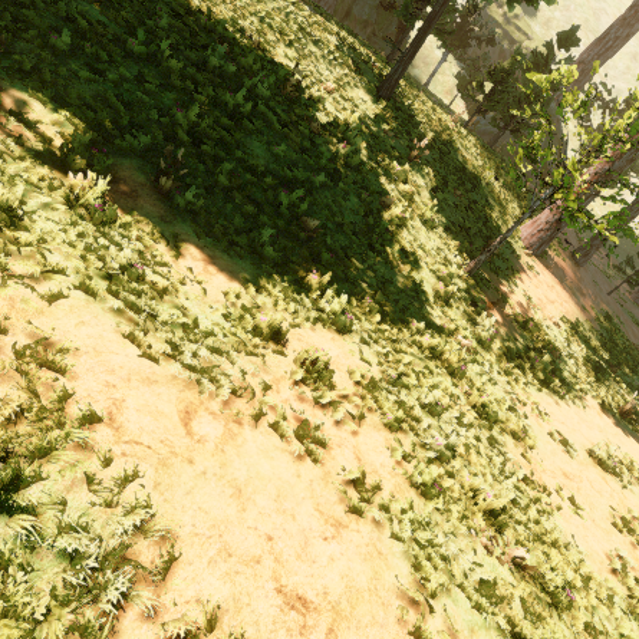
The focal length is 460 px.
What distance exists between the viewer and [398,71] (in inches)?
620

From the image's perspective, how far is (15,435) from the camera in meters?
3.51

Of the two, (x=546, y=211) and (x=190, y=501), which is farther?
(x=546, y=211)

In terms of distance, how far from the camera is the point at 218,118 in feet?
32.8

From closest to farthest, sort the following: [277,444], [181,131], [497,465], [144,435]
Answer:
[144,435]
[277,444]
[497,465]
[181,131]

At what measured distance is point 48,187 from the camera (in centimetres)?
625

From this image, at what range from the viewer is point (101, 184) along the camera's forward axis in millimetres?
6415

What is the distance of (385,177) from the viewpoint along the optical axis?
13.3 m

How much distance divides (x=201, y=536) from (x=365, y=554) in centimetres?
181

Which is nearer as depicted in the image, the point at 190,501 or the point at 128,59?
the point at 190,501

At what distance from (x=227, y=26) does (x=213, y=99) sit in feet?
14.8

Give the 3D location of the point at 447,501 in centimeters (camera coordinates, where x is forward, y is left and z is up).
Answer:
(598, -174, -250)

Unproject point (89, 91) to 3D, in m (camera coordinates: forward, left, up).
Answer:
(8.29, 3.85, 3.77)

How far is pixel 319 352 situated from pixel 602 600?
550cm

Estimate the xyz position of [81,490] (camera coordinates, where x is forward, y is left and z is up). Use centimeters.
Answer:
(354, 189, -136)

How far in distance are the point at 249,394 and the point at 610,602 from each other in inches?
239

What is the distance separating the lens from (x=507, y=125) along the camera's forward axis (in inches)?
919

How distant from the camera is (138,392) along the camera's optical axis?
15.1 feet

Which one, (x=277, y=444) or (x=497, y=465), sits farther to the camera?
(x=497, y=465)

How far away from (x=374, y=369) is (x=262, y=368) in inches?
94.4

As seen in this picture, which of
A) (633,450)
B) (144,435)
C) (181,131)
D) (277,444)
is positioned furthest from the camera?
(633,450)

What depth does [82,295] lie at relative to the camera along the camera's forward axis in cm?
522

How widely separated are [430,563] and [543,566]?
7.06 ft
